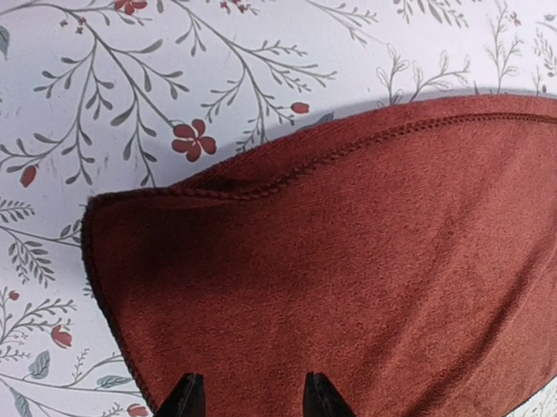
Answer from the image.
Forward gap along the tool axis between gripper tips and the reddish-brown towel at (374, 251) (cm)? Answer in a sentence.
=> Along where the gripper points, the separation between its tips and the reddish-brown towel at (374, 251) is 6.7 cm.
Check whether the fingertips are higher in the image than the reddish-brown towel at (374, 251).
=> No.
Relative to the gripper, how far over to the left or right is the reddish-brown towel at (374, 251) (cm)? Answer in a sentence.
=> The lateral offset of the reddish-brown towel at (374, 251) from the gripper fingertips is 5.8 cm to the right.
